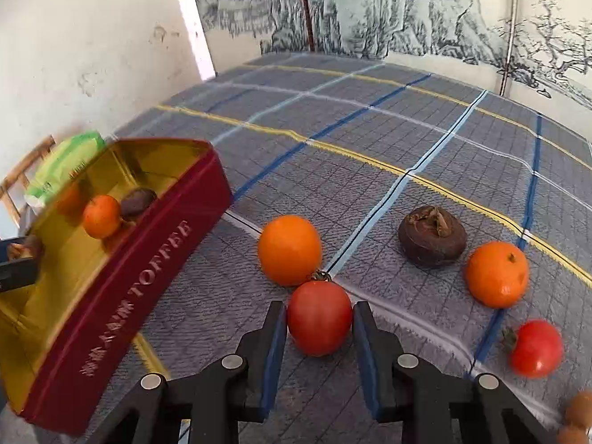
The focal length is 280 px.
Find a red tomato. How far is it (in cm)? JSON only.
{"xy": [319, 314], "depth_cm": 11.2}
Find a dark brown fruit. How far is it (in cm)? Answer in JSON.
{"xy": [433, 237], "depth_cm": 14.3}
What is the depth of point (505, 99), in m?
0.338
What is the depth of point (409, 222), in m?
0.157
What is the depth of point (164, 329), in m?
0.143
